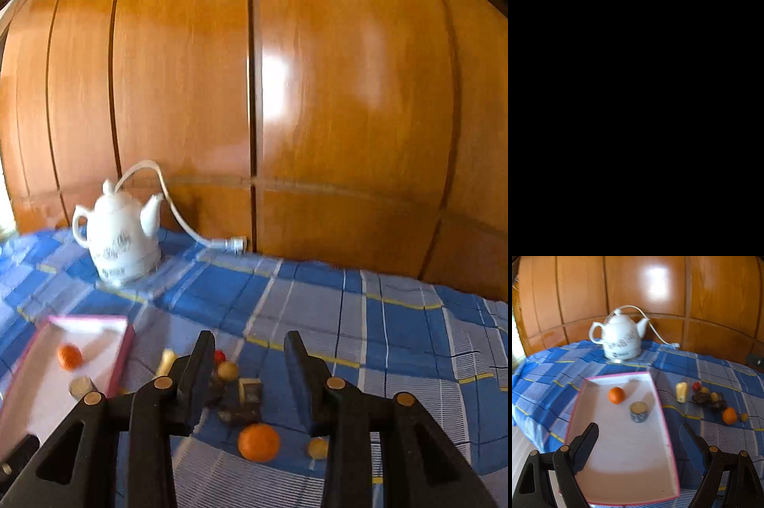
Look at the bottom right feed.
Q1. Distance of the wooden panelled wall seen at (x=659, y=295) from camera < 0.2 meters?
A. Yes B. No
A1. B.

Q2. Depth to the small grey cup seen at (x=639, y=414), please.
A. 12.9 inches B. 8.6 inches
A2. B.

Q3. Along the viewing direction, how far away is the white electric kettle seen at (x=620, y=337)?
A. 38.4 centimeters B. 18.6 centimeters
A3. A.

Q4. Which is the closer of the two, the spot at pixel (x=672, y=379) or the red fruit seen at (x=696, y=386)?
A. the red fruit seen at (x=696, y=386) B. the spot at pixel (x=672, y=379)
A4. A.

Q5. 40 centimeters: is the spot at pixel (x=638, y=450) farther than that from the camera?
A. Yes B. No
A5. B.

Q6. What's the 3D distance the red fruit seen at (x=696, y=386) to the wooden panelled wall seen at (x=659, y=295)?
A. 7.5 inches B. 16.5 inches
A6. B.

